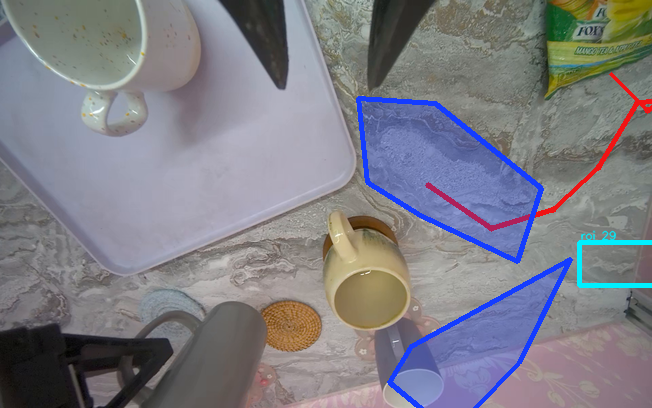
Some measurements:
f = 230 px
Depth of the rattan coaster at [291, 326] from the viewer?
38.6 centimetres
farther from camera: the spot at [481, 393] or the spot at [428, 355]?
The spot at [481, 393]
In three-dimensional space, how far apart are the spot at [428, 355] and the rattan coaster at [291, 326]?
21.4 centimetres
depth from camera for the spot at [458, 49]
24.3 centimetres
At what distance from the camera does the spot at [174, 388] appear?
17.6 centimetres
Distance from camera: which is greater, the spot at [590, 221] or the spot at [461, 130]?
The spot at [590, 221]
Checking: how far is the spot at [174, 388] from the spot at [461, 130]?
36.7 centimetres
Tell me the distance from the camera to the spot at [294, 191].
29.6 centimetres
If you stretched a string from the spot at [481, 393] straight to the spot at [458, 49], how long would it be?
52.5 centimetres
